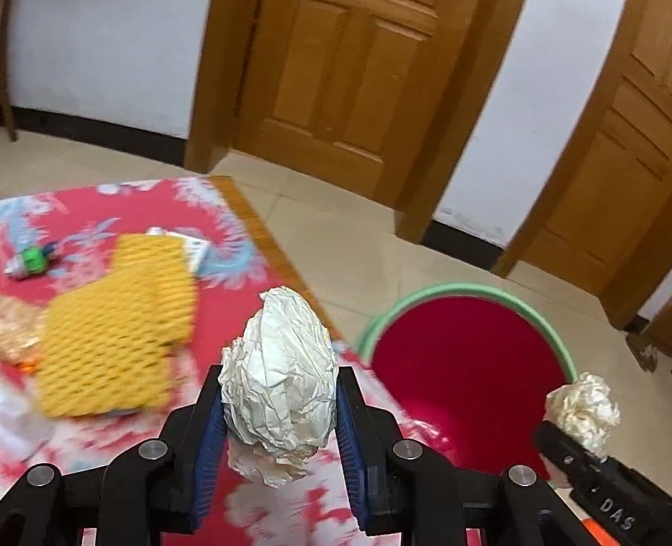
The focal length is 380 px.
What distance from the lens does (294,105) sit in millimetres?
1471

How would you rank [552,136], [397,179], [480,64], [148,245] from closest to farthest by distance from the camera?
[148,245], [480,64], [552,136], [397,179]

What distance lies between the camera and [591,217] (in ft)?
5.06

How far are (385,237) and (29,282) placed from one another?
52.42 inches

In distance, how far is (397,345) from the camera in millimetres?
420

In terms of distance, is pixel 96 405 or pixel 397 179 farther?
pixel 397 179

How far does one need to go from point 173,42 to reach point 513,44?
3.844 ft

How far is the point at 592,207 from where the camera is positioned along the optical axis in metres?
1.51

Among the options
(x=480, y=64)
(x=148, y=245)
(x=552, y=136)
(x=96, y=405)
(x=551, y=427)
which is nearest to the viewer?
(x=96, y=405)

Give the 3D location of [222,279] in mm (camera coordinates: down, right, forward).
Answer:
(5, -89, 291)

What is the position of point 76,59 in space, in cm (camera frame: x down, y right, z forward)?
(-89.8, -102.5, 112.0)

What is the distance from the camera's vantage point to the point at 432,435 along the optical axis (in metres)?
0.53

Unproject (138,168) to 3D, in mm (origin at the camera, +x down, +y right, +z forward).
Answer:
(-424, -774, 1333)

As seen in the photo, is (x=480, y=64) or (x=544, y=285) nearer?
(x=480, y=64)

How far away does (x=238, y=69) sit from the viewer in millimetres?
1327

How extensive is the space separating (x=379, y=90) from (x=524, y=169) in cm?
62.8

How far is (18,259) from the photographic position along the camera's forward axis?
0.21m

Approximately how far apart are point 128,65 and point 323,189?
96.2 centimetres

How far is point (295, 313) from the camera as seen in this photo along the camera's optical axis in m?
0.12

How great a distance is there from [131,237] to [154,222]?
0.08m

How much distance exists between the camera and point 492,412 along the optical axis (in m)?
0.46

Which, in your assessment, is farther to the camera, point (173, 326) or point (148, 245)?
point (148, 245)

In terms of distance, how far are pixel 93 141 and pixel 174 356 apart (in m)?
1.60
